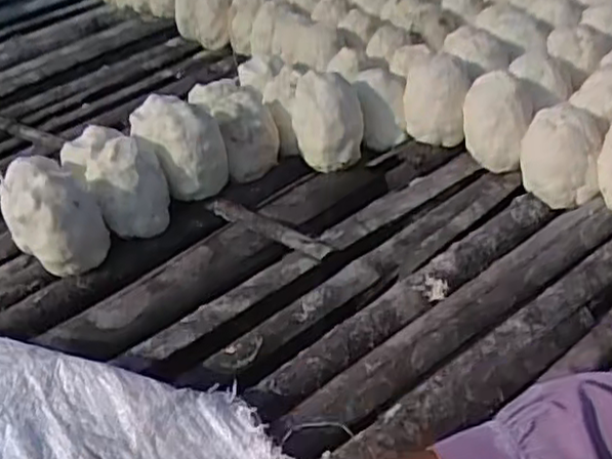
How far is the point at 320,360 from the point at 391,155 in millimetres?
299

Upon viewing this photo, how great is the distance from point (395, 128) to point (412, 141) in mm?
25

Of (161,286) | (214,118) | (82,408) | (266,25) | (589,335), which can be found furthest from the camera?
(266,25)

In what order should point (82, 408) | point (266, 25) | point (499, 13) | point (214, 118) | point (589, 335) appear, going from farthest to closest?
point (266, 25) > point (499, 13) > point (214, 118) > point (589, 335) > point (82, 408)

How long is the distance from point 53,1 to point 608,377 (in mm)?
1320

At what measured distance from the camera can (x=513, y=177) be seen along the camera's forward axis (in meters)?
0.791

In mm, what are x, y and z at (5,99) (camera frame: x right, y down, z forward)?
(-458, -198, 1120)

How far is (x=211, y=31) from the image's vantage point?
1.157 metres

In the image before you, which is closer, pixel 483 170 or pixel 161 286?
pixel 161 286

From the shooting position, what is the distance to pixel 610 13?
0.887 meters

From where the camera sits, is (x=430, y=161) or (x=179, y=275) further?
(x=430, y=161)

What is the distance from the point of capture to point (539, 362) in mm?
607

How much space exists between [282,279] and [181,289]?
10.3cm

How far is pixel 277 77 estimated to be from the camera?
0.891 metres

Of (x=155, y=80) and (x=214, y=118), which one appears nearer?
(x=214, y=118)

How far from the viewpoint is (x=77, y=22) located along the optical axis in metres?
1.289

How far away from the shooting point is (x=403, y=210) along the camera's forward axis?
2.568 feet

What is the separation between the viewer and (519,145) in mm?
789

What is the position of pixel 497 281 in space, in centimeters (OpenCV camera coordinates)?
(17.2, 4.6, 66.9)

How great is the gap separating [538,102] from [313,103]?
24.0 cm

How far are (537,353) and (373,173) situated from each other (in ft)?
0.994

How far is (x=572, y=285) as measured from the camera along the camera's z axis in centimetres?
65.0

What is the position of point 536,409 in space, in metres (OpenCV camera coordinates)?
(0.117, 0.091, 0.379)
